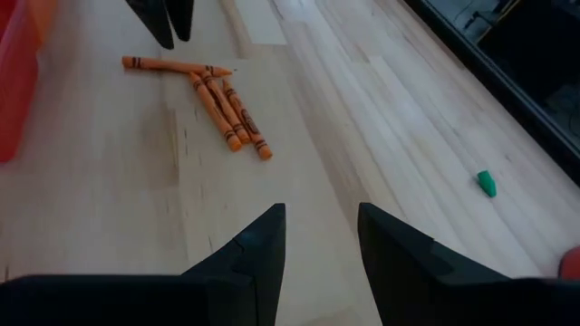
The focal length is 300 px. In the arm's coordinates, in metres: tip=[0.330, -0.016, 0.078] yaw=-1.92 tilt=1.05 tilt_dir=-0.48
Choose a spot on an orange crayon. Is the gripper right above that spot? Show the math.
Orange crayon: pixel (220, 99)
Where the gripper would land: (275, 285)
Error right in the picture ≈ -0.056 m
Error up in the picture ≈ 0.144 m
Picture right, in the arm's axes = (cos(yaw), sin(yaw)) = (cos(-1.92), sin(-1.92)) = (-0.342, -0.940)
Picture up, in the arm's axes = (-sin(yaw), cos(yaw)) = (0.940, -0.342)
Move = error right × picture right + error up × picture up = -0.056 × (-0.342, -0.940) + 0.144 × (0.940, -0.342) = (0.155, 0.003) m
New position = tip + move = (0.330, -0.016) + (0.155, 0.003) = (0.485, -0.013) m
Distance to move = √(0.155² + 0.003²) = 0.155 m
Lined up (within 0.02 m)? 0.155 ≥ 0.02, so no
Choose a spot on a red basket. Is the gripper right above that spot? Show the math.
Red basket: pixel (19, 41)
Where the gripper would land: (275, 285)
Error right in the picture ≈ -0.176 m
Error up in the picture ≈ 0.119 m
Picture right, in the arm's axes = (cos(yaw), sin(yaw)) = (cos(-1.92), sin(-1.92)) = (-0.342, -0.940)
Picture up, in the arm's axes = (-sin(yaw), cos(yaw)) = (0.940, -0.342)
Move = error right × picture right + error up × picture up = -0.176 × (-0.342, -0.940) + 0.119 × (0.940, -0.342) = (0.172, 0.125) m
New position = tip + move = (0.330, -0.016) + (0.172, 0.125) = (0.502, 0.109) m
Distance to move = √(0.172² + 0.125²) = 0.213 m
Lined up (within 0.02 m)? 0.213 ≥ 0.02, so no
